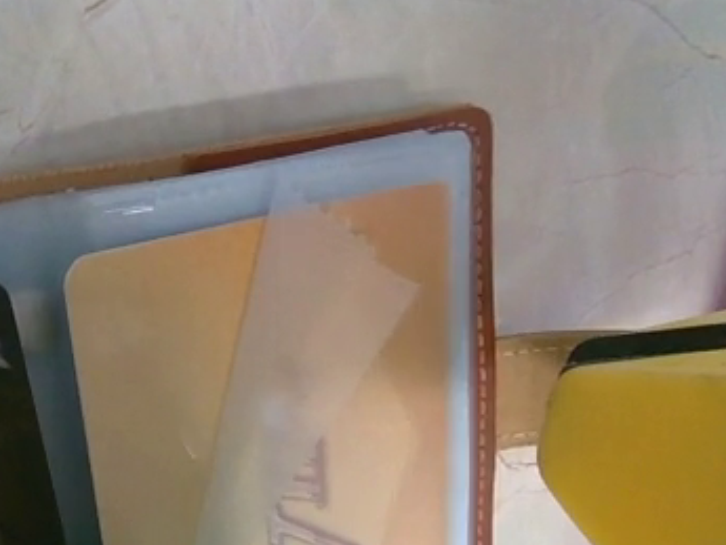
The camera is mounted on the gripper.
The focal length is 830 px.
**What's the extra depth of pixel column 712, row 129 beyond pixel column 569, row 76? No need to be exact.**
5 cm

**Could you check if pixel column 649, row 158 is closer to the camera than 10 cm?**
nope

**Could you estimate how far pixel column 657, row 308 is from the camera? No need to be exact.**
20 cm

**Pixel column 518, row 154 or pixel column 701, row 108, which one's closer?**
pixel column 518, row 154

